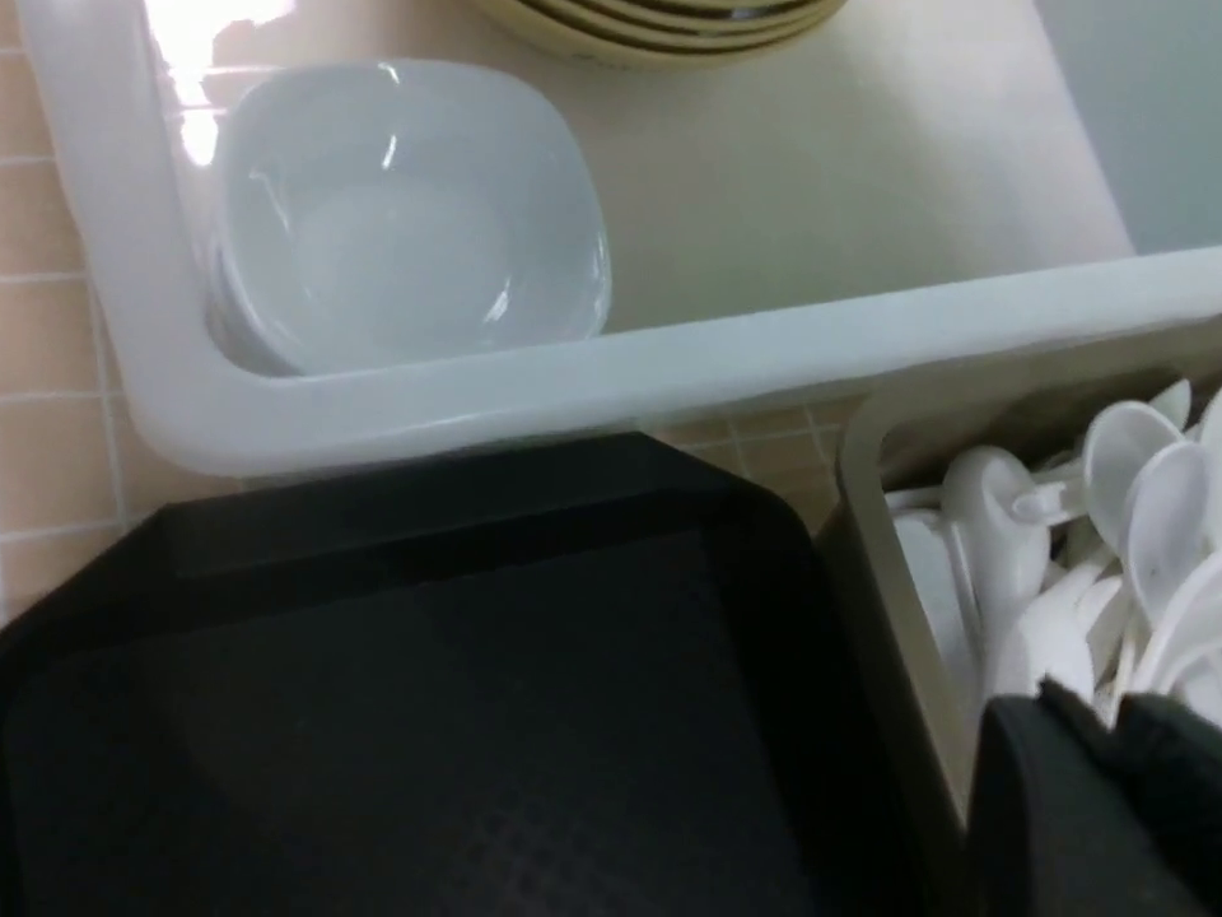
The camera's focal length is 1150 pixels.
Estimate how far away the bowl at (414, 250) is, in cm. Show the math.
Physical size ~ 13.0 cm
Edges: (217, 230), (594, 194)
Size in the image = sqrt((594 - 217)**2 + (230 - 194)**2) = 379 px
Distance = focal length * physical size / size in the image = 1150 * 13.0 / 379 = 39.4 cm
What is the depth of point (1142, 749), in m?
0.095
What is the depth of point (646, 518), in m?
0.441
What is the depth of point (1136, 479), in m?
0.398
